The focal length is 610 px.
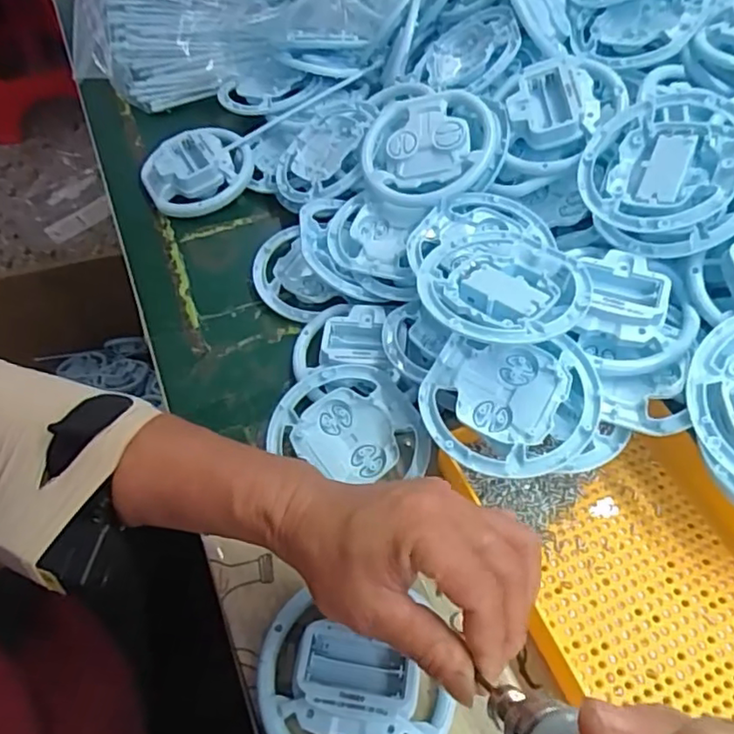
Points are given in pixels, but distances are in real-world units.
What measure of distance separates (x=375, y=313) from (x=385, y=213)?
0.088 meters

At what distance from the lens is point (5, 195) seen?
1724 mm

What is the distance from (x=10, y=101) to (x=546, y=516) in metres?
2.066

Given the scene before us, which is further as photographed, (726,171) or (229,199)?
(229,199)

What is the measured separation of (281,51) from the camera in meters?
0.598

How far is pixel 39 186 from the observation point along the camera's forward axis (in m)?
1.708

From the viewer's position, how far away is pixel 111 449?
0.308 m

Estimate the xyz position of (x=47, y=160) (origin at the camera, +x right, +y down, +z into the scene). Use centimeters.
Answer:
(-95.2, -61.7, 181.8)

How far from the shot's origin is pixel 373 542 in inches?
9.94

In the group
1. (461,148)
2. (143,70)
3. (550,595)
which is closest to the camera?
(550,595)

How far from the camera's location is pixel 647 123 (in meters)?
0.426

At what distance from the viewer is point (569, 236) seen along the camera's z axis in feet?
1.473

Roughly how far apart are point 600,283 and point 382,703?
285 mm

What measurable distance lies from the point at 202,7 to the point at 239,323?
1.177ft

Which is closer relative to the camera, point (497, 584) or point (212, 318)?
point (497, 584)

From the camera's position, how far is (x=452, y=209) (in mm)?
459

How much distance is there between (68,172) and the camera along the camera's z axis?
170.2 cm

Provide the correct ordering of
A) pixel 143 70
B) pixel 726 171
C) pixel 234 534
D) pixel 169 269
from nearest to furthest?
pixel 234 534 < pixel 726 171 < pixel 169 269 < pixel 143 70

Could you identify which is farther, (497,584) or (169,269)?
(169,269)

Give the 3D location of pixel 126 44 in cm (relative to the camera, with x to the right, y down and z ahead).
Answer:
(-25.5, -34.3, 64.7)

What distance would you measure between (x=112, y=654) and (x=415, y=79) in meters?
0.513

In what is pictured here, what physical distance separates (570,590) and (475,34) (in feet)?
1.488

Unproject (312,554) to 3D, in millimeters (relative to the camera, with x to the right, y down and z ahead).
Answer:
(-24, 83, 270)
